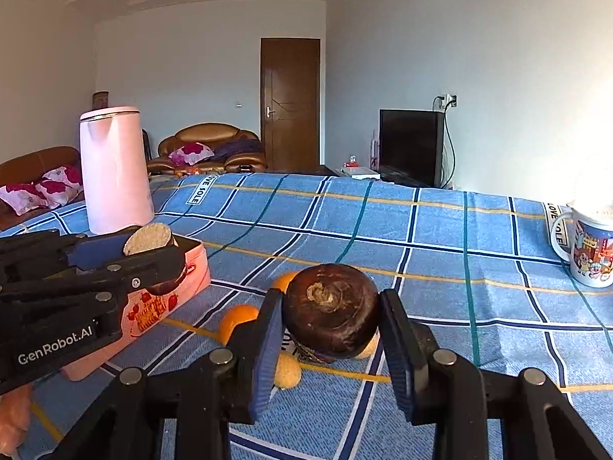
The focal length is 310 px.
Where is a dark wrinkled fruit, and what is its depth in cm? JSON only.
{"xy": [330, 312], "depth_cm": 10.8}
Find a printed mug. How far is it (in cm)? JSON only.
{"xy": [587, 266], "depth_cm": 28.4}
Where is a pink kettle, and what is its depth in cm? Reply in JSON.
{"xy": [112, 148], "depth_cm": 41.0}
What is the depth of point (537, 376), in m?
0.06
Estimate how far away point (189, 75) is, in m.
3.69
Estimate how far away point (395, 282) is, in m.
0.33
